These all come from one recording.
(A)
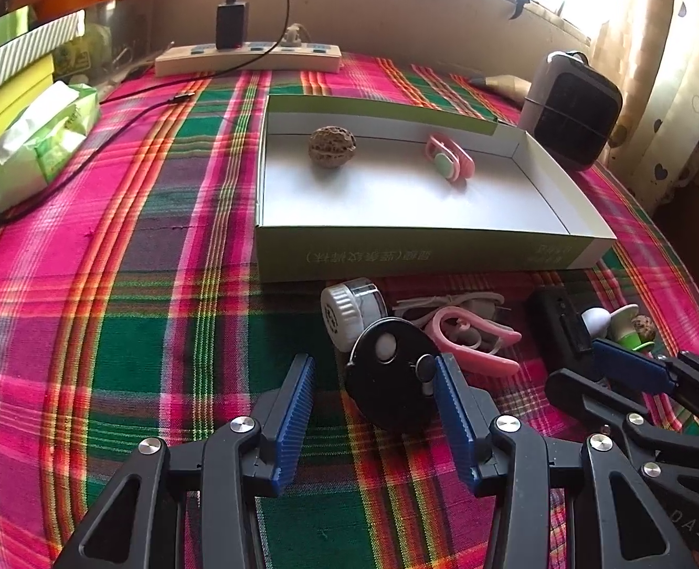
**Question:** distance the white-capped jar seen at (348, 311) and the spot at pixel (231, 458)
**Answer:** The straight-line distance between the white-capped jar seen at (348, 311) and the spot at pixel (231, 458) is 0.068 m.

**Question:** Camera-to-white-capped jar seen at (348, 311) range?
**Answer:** From the viewpoint of this photo, the white-capped jar seen at (348, 311) is 0.119 m away.

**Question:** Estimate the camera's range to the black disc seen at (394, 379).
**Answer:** The z-distance from the camera to the black disc seen at (394, 379) is 0.113 m.

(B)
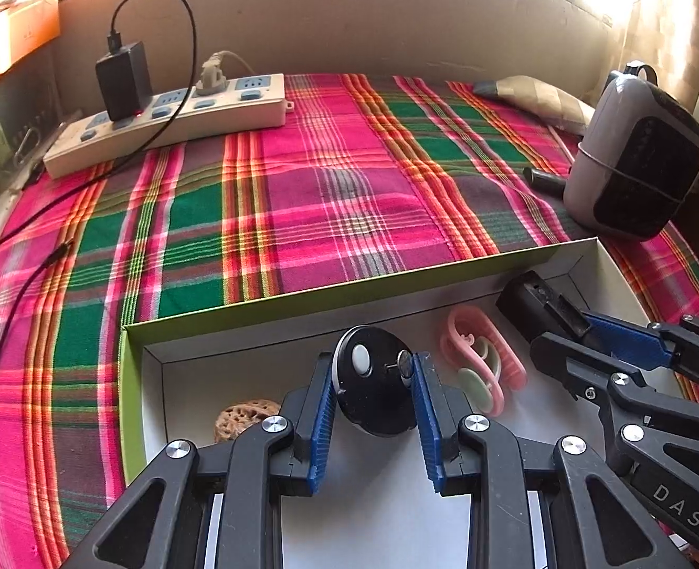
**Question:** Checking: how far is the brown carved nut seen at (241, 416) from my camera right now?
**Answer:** From the viewpoint of this photo, the brown carved nut seen at (241, 416) is 0.099 m away.

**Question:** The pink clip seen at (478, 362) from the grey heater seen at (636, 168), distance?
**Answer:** As the crow flies, the pink clip seen at (478, 362) to the grey heater seen at (636, 168) is 0.187 m.

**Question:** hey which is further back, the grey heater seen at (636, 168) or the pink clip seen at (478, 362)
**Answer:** Checking the grey heater seen at (636, 168) against the pink clip seen at (478, 362), the farther from the camera turns out to be the grey heater.

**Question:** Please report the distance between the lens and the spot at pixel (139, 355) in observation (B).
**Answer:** Looking through the camera, the spot at pixel (139, 355) in observation (B) is about 0.107 m away.

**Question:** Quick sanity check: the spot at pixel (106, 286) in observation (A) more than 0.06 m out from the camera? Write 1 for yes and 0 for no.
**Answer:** 1

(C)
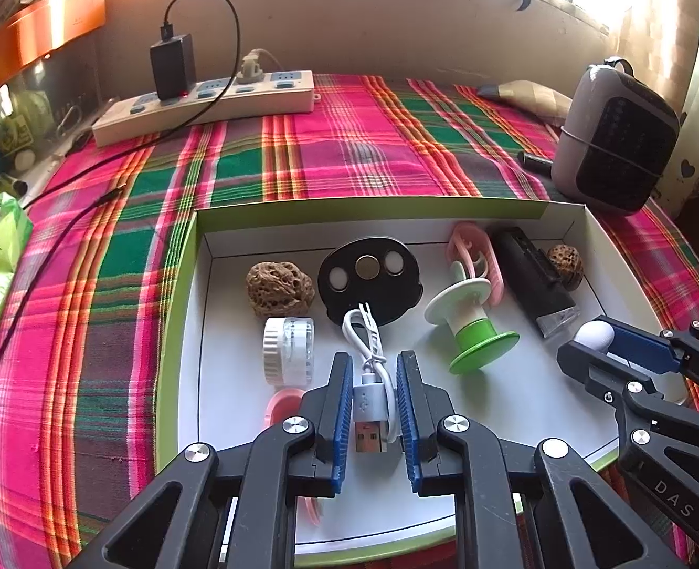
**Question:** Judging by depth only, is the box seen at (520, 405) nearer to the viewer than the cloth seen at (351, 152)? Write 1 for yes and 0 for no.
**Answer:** 1

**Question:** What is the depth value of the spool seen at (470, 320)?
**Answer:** The camera is separated from the spool seen at (470, 320) by 0.129 m.

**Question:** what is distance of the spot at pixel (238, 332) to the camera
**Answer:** The estimated depth of the spot at pixel (238, 332) from the camera is 0.146 m.

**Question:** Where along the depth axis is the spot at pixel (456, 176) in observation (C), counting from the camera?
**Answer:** The spot at pixel (456, 176) in observation (C) is at a depth of 0.240 m.

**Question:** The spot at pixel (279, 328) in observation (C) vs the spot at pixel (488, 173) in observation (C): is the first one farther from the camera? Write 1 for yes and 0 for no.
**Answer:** 0

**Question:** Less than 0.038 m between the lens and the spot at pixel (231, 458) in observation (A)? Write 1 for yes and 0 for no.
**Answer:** 0

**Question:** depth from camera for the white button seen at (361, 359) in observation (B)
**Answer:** Relative to the camera, the white button seen at (361, 359) in observation (B) sits at a depth of 0.109 m.

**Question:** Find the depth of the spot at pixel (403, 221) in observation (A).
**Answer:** From where the picture was taken, the spot at pixel (403, 221) in observation (A) is about 0.193 m away.

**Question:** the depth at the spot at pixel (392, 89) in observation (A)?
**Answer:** The spot at pixel (392, 89) in observation (A) is at a depth of 0.358 m.

